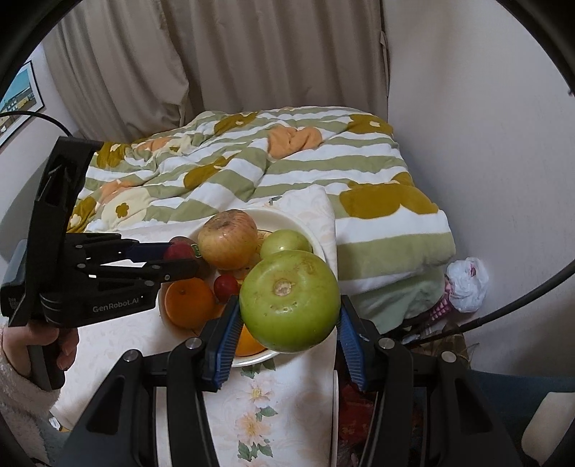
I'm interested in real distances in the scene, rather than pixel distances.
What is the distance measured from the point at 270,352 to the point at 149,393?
13.8 centimetres

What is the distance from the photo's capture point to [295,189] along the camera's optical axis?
2.030 ft

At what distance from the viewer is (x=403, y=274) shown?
15.94 inches

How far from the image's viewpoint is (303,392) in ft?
0.588

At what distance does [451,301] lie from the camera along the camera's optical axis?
49.0 centimetres

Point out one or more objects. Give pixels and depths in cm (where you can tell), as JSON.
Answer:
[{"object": "big green apple", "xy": [289, 300], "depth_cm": 9.2}, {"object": "crumpled white plastic bag", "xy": [467, 283], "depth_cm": 45.9}, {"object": "floral white tablecloth", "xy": [272, 395], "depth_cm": 18.4}, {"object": "curtain", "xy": [251, 54]}, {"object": "plate", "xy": [316, 244], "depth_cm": 24.2}]

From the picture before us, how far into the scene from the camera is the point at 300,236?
0.762ft

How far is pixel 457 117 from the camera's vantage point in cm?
44.5

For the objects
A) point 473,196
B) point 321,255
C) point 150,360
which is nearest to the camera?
point 150,360

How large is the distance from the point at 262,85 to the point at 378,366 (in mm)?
1400

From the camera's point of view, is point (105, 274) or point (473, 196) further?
point (473, 196)

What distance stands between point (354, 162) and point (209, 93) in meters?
1.019

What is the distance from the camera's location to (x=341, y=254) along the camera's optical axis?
16.80 inches

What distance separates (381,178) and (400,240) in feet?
0.940

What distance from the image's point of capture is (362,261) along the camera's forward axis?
41.6cm

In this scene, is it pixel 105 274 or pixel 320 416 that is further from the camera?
pixel 320 416

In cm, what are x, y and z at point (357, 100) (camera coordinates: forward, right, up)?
(108.9, 42.4, 89.0)

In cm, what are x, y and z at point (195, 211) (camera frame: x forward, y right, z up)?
(54.9, -24.7, 9.3)
